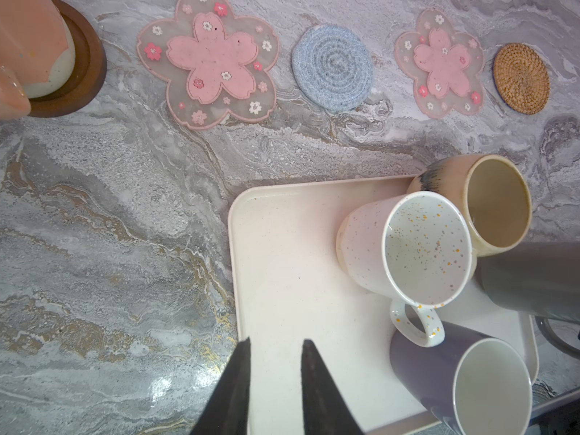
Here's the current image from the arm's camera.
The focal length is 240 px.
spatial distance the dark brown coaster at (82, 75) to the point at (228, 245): 20.9 centimeters.
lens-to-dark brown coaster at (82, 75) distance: 22.1 centimeters.
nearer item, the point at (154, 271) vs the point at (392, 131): The point at (154, 271).
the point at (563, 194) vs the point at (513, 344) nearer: The point at (513, 344).
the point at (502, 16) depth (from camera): 40.4 centimeters.
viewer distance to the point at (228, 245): 25.6 centimeters.
